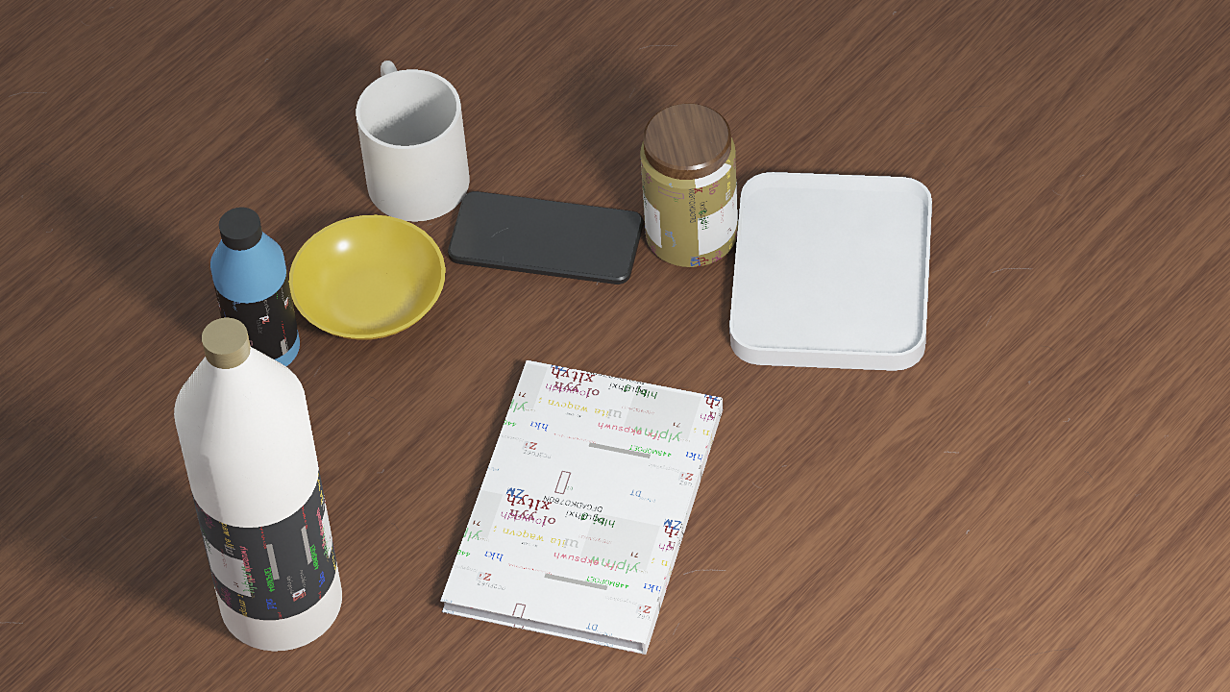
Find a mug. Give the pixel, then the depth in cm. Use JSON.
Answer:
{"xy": [412, 144], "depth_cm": 289.1}

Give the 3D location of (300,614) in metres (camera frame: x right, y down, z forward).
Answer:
(-0.221, 0.188, 2.588)

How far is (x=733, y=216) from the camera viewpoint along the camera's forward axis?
2788mm

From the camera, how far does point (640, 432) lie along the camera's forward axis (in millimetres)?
2700

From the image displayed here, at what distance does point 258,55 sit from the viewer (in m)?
2.961

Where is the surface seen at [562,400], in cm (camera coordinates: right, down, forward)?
(-3.9, 4.0, 272.0)

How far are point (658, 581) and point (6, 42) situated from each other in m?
0.758

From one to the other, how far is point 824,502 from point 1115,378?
0.793 feet

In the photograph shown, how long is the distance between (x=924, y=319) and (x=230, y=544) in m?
0.566

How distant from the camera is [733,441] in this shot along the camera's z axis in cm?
270.9

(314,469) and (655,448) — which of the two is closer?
(314,469)

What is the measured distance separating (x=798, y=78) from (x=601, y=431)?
383 mm

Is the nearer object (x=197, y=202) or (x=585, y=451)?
(x=585, y=451)

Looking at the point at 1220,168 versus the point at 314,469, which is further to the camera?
the point at 1220,168

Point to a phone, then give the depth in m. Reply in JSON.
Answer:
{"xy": [546, 237], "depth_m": 2.823}

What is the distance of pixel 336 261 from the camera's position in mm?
2817

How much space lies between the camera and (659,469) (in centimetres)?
267.9

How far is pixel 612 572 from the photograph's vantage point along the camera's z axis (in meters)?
2.626

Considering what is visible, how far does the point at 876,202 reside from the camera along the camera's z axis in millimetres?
2836
